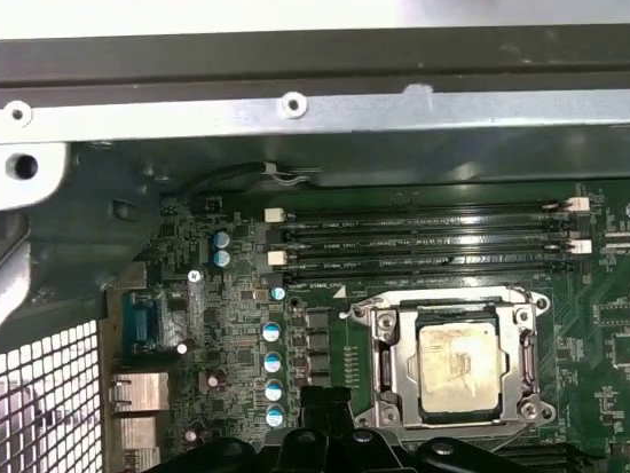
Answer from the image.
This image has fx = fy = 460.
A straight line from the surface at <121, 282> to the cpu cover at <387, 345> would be 13.0 centimeters long.
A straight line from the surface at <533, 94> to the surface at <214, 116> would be 5.9 centimeters long.
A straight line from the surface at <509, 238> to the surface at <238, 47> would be 19.5 centimeters long.
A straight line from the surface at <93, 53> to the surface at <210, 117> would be 2.4 centimeters long.
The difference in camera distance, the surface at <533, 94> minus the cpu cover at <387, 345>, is -14.3 centimeters.
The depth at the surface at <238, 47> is 8.0 centimeters.
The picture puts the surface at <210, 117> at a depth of 8.1 centimeters.
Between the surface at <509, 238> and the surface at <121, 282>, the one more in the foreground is the surface at <121, 282>.
